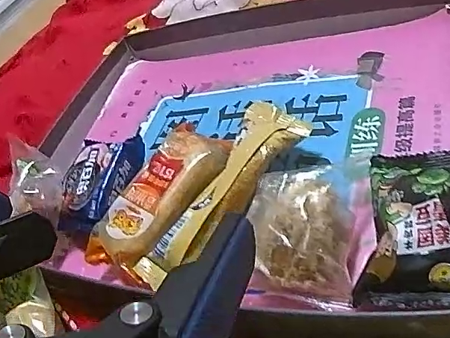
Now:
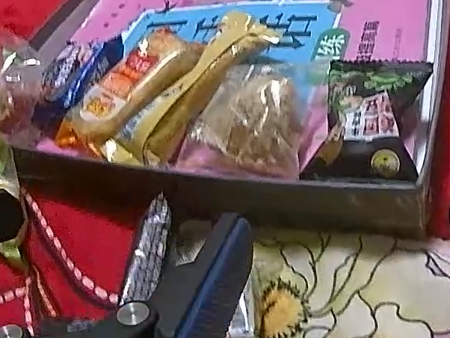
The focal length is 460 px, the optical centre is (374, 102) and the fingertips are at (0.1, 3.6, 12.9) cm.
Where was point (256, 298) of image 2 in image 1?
out of view
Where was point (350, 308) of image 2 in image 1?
out of view
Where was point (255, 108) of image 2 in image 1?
[295, 226]
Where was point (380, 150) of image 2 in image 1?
[438, 264]
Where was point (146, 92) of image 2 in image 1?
[175, 203]
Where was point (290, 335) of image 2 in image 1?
out of view
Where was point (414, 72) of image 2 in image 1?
out of view
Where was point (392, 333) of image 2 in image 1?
out of view
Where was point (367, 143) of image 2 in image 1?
[423, 256]
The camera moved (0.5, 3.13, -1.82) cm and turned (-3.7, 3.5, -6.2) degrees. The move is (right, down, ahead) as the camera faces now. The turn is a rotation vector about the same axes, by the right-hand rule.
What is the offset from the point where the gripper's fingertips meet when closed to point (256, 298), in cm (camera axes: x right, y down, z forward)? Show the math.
Same point in image 1: out of view, so can't triangulate
Estimated depth ≈ 15.5 cm
Right of the camera ≈ -4.4 cm
Down from the camera ≈ 7.3 cm
From the fingertips = (right, down, depth) - fingertips = (-4.4, 7.3, 15.5) - (0.1, 3.6, 12.9) = (-4.5, 3.7, 2.6) cm
Between the fingers? no
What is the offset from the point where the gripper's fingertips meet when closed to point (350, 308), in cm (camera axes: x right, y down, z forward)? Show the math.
Same point in image 1: out of view, so can't triangulate
Estimated depth ≈ 15.6 cm
Right of the camera ≈ -0.9 cm
Down from the camera ≈ 7.5 cm
From the fingertips = (right, down, depth) - fingertips = (-0.9, 7.5, 15.6) - (0.1, 3.6, 12.9) = (-1.0, 3.9, 2.7) cm
Between the fingers? no
